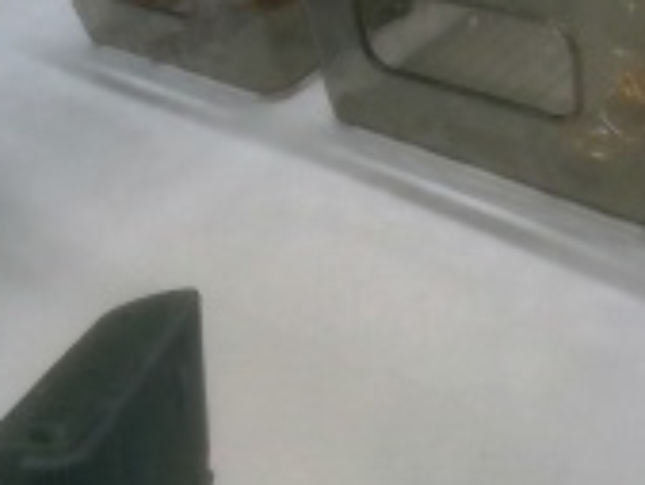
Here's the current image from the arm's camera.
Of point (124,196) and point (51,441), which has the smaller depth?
Point (51,441)
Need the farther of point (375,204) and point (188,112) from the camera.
Point (188,112)
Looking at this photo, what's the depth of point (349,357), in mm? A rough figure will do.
230 millimeters
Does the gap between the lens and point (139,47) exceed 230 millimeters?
Yes
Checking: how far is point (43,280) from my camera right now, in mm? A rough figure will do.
294 millimeters
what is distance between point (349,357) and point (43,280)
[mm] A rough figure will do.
123 millimeters
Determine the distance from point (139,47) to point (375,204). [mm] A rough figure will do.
177 millimeters
